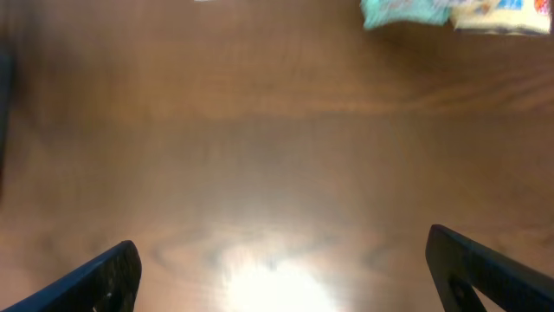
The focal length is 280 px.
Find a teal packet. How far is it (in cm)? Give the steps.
Location: (420, 13)
Endpoints: (363, 14), (448, 14)
Span in the image = 448 - 363 = 85 px
True span ~ 10.9 cm
Depth = focal length * true span / span in the image = 280 * 10.9 / 85 = 35.9 cm
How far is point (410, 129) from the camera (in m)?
0.399
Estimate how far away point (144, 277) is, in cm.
45.1
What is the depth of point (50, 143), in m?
0.491
